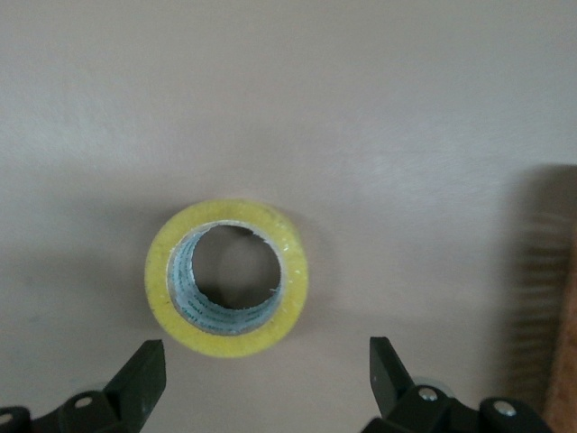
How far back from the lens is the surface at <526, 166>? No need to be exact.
About 10 inches.
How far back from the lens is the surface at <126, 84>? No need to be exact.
About 11 inches.
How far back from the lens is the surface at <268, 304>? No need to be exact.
About 10 inches.
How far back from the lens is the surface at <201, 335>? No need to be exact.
About 9 inches.
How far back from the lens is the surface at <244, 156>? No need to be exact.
About 11 inches.
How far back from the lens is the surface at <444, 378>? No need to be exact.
About 11 inches.
